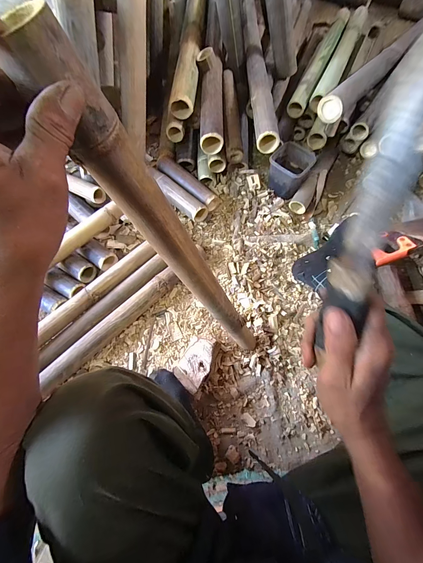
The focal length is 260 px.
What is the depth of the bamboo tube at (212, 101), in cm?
84.4
